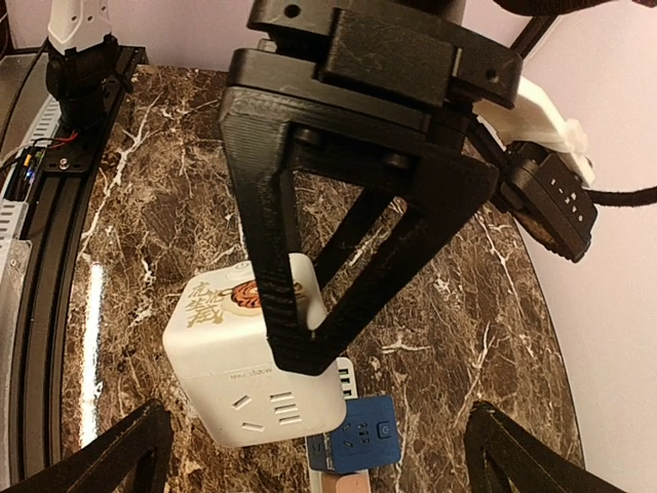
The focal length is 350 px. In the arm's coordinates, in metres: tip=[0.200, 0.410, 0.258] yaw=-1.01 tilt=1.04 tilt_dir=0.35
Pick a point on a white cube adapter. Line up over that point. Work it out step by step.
White cube adapter: pixel (249, 403)
Spot straight below the gripper: (291, 429)
Error right in the image ≈ -0.017 m
Error up in the image ≈ 0.009 m
Image right, in the arm's axes = (cos(yaw), sin(yaw)) = (cos(-1.01), sin(-1.01)) = (0.532, -0.847)
Image up, in the arm's axes = (-sin(yaw), cos(yaw)) = (0.847, 0.532)
Move = error right × image right + error up × image up = -0.017 × (0.532, -0.847) + 0.009 × (0.847, 0.532) = (-0.001, 0.019) m
Target = tip + move = (0.200, 0.410) + (-0.001, 0.019) = (0.199, 0.429) m
Distance to move = √((-0.001)² + 0.019²) = 0.019 m
Lined up to begin with (within 0.02 m)? 0.019 < 0.02, so yes
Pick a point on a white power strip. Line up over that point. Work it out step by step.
White power strip: pixel (350, 377)
Spot straight below the gripper: (291, 429)
Error right in the image ≈ 0.111 m
Error up in the image ≈ 0.062 m
Image right, in the arm's axes = (cos(yaw), sin(yaw)) = (cos(-1.01), sin(-1.01)) = (0.532, -0.847)
Image up, in the arm's axes = (-sin(yaw), cos(yaw)) = (0.847, 0.532)
Move = error right × image right + error up × image up = 0.111 × (0.532, -0.847) + 0.062 × (0.847, 0.532) = (0.112, -0.061) m
Target = tip + move = (0.200, 0.410) + (0.112, -0.061) = (0.312, 0.349) m
Distance to move = √(0.112² + (-0.061)²) = 0.128 m
Lined up to begin with (within 0.02 m)? 0.128 ≥ 0.02, so no
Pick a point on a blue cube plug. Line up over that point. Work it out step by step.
Blue cube plug: pixel (365, 441)
Spot straight below the gripper: (291, 429)
Error right in the image ≈ 0.096 m
Error up in the image ≈ -0.003 m
Image right, in the arm's axes = (cos(yaw), sin(yaw)) = (cos(-1.01), sin(-1.01)) = (0.532, -0.847)
Image up, in the arm's axes = (-sin(yaw), cos(yaw)) = (0.847, 0.532)
Move = error right × image right + error up × image up = 0.096 × (0.532, -0.847) + (-0.003) × (0.847, 0.532) = (0.049, -0.083) m
Target = tip + move = (0.200, 0.410) + (0.049, -0.083) = (0.249, 0.327) m
Distance to move = √(0.049² + (-0.083)²) = 0.096 m
Lined up to begin with (within 0.02 m)? 0.096 ≥ 0.02, so no
